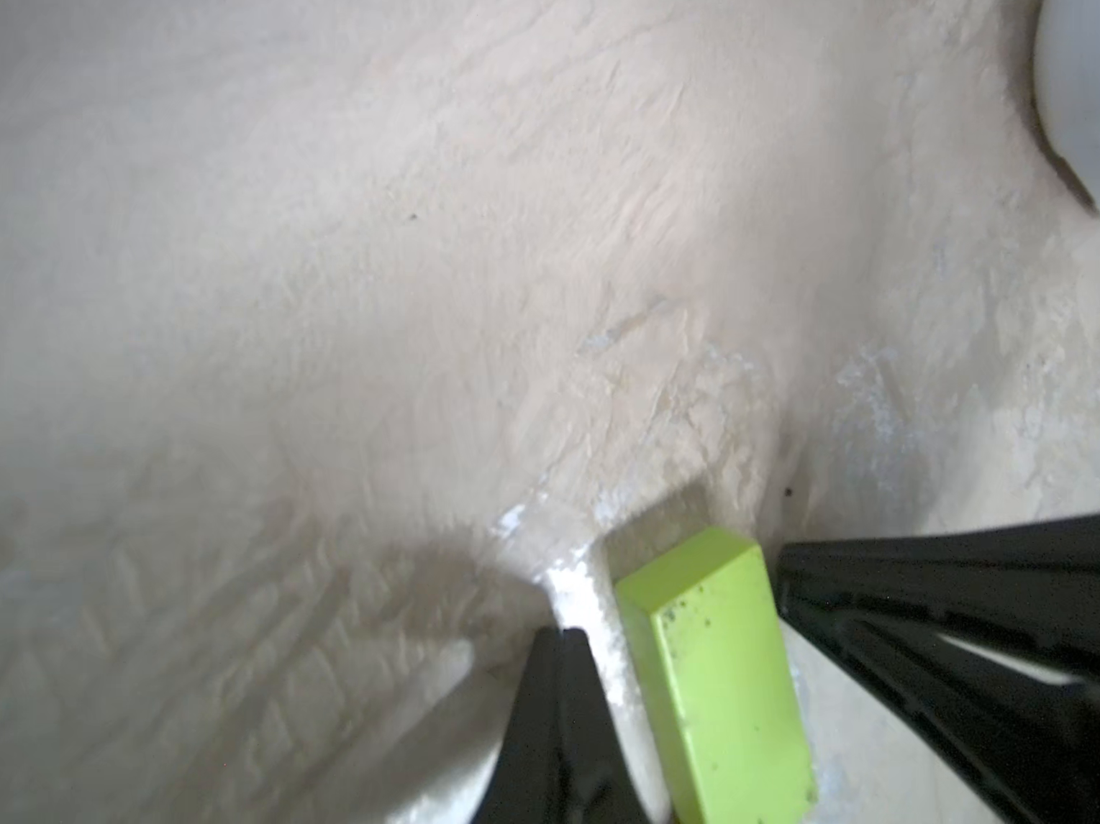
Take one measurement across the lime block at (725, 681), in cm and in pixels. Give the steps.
Actual size ≈ 3.3 cm
Edge pixels: (644, 701), (789, 666)
Size in pixels = √((789 - 644)² + (701 - 666)²) = 149 px
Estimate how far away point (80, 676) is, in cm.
6.6
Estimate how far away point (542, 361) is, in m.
0.094
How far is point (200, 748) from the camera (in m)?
0.071
